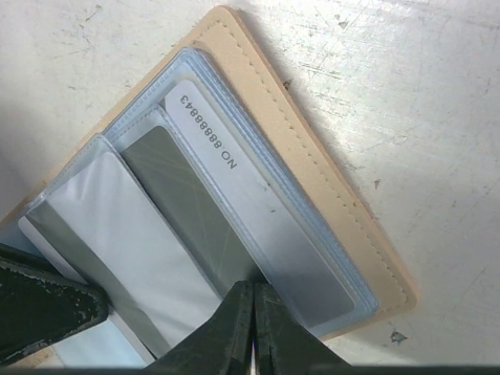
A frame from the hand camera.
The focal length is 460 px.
Would a rightward sideways sweep of the gripper, in the camera's view, be the direction that could clip the pale leaf at (126, 237)? Answer: No.
If the picture were mirrored horizontally, on which side of the grey credit card at (241, 184) would the pale leaf at (126, 237) show up, right or left? Answer: Right.
